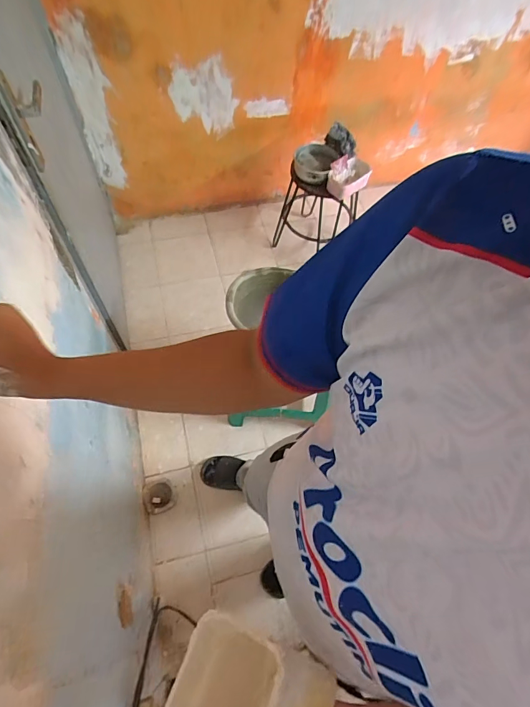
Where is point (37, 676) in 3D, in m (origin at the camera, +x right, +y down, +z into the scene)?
(-0.312, 0.442, 0.542)

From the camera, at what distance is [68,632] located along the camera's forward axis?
2.250 ft

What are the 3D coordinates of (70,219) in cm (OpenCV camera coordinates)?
(-88.6, -60.6, 180.3)

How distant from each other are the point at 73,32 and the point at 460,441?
1985mm

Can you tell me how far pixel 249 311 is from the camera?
3.907ft

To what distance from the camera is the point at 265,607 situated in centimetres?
132.2

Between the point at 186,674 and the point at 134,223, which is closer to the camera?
the point at 186,674

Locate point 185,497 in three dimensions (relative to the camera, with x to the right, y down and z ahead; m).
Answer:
(-0.292, 0.529, 1.457)

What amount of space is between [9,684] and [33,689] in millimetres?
72

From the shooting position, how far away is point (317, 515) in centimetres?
34.8

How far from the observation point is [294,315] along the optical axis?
1.212ft

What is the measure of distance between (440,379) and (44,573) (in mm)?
698

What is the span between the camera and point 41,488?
0.67 metres

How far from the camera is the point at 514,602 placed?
199mm

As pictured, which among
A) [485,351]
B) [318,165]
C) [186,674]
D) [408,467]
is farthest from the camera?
[318,165]

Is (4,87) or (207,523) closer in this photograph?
(4,87)

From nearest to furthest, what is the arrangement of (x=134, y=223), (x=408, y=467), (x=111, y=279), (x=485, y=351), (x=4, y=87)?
(x=485, y=351)
(x=408, y=467)
(x=4, y=87)
(x=111, y=279)
(x=134, y=223)

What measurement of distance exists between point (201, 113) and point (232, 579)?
1.92 metres

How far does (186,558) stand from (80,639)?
0.65m

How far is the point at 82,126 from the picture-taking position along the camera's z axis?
1.76 m

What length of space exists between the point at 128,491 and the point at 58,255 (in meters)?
0.74

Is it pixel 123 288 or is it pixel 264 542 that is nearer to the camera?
pixel 264 542

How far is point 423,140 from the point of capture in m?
2.16
